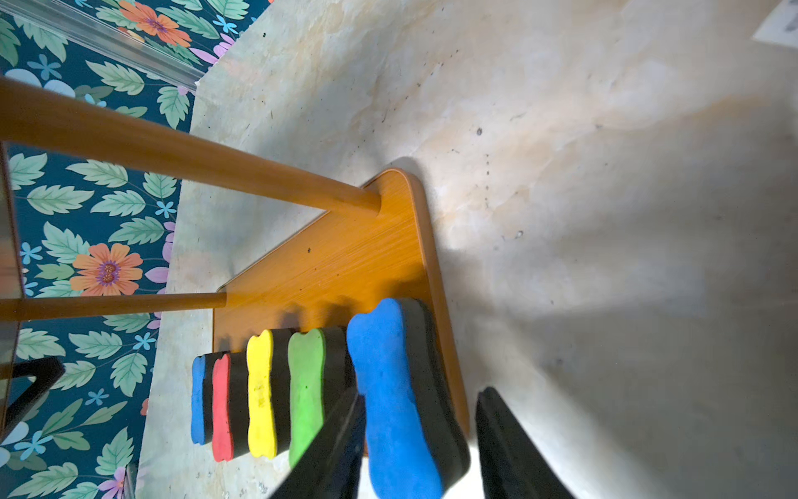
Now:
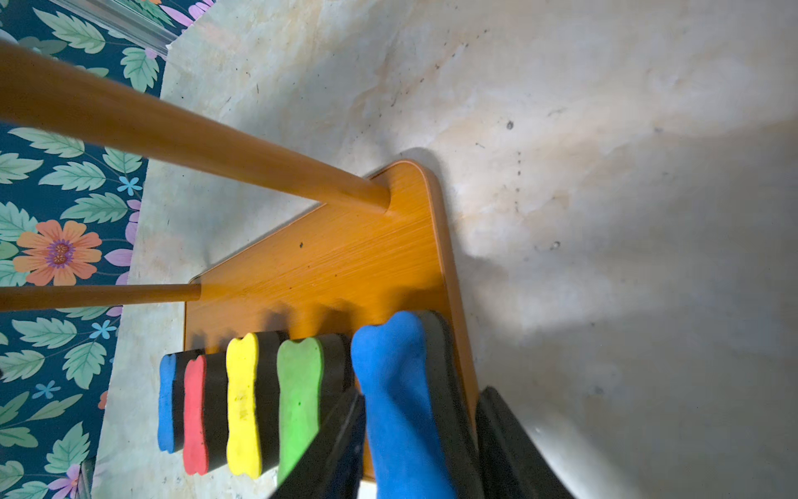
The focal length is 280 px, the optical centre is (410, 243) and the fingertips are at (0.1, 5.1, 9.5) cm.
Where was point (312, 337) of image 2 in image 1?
[316, 328]
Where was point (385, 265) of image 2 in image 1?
[378, 262]
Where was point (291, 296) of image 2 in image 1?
[301, 297]
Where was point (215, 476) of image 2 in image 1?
[241, 467]
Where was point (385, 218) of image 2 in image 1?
[377, 221]
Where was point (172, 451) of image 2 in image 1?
[203, 443]
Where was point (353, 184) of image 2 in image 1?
[346, 192]
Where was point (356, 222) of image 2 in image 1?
[353, 226]
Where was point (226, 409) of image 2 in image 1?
[247, 399]
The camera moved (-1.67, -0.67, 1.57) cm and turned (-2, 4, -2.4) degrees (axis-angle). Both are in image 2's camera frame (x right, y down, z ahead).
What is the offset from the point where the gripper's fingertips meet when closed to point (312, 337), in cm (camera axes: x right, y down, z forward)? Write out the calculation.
Match in image 1: (316, 328)
Lens distortion: small
With the camera's turn undone = (316, 328) rotated by (2, -4, 2.4) degrees = (291, 315)
Shift in y = 315 - 337 = -22 px
Pixels from centre = 315 - 243 = 72 px
Depth = (focal length · move down - pixels from centre · move ahead) / shift = (280 · (-0.67) - 72 · 1.57) / (-22) = (-187.6 - 113.04) / (-22) = -300.64 / (-22) = 13.7 cm
Right of the camera ≈ -4.8 cm
Down from the camera ≈ 4.3 cm
From the fingertips = (right, down, depth) - fingertips = (-4.8, 4.3, 13.7) - (0.1, 5.1, 9.5) = (-4.9, -0.8, 4.2) cm
Would closing now pinch that exact spot? no
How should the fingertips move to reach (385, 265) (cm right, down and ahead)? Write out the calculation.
Match in image 1: (378, 262)
Lens distortion: small
With the camera's turn undone = (378, 262) rotated by (2, -4, 2.4) degrees = (358, 251)
Shift in x = 358 - 385 = -27 px
Pixels from centre = 358 - 410 = -52 px
Depth = (focal length · move right - pixels from centre · move ahead) / shift = (280 · (-1.67) - (-52) · 1.57) / (-27) = (-467.6 - (-81.64)) / (-27) = -385.96 / (-27) = 14.3 cm
Right of the camera = (x - centre x) · depth / focal length = (385 - 410) · 14.3 / 280 = -1.3 cm
Down from the camera = (y - centre y) · depth / focal length = (265 - 243) · 14.3 / 280 = 1.1 cm
From the fingertips = (right, down, depth) - fingertips = (-1.3, 1.1, 14.3) - (0.1, 5.1, 9.5) = (-1.4, -4.0, 4.8) cm
Would closing now pinch that exact spot? no
